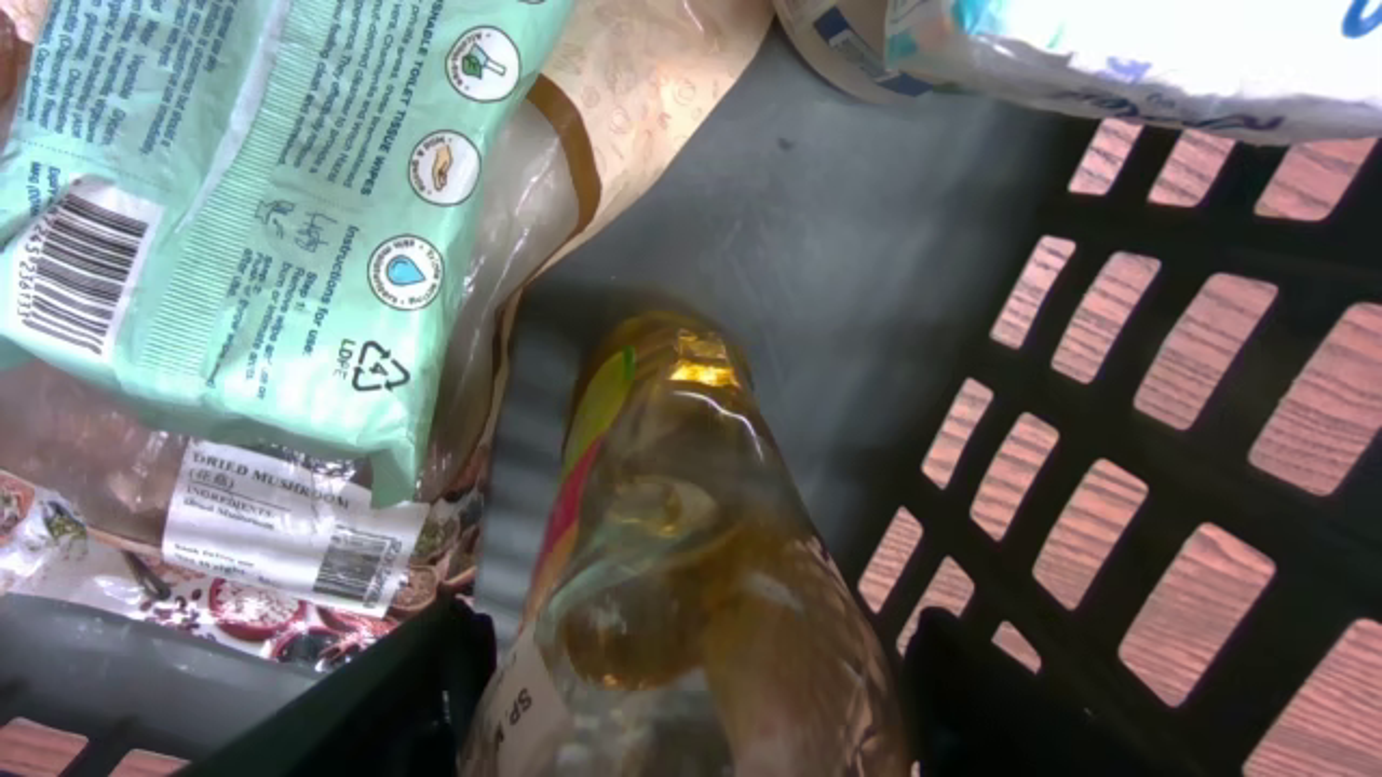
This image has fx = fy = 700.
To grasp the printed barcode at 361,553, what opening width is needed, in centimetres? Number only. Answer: 1.3
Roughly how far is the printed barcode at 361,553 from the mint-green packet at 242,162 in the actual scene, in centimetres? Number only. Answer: 8.7
